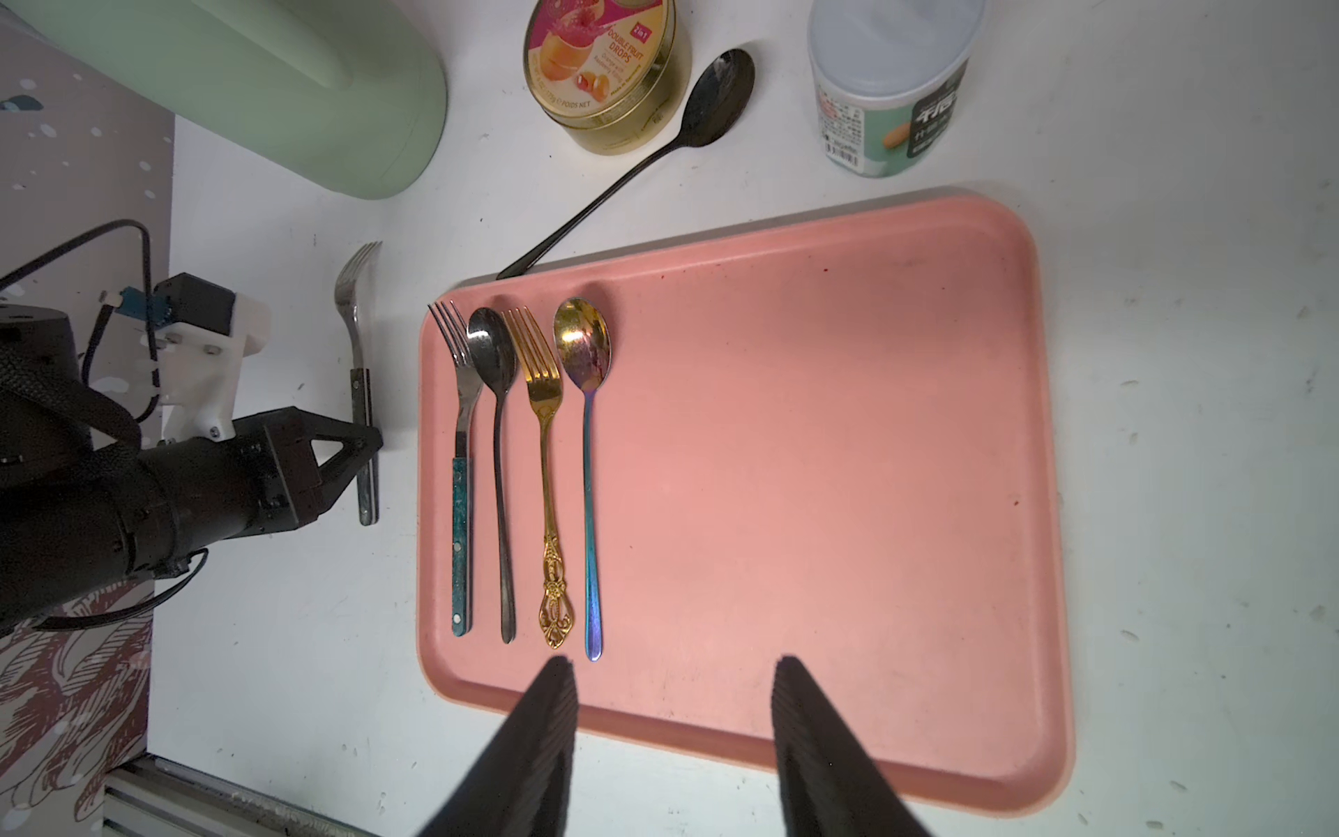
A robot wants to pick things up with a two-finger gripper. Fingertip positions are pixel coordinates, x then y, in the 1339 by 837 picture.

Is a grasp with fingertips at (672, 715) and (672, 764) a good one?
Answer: Yes

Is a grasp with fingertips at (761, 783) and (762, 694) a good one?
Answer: No

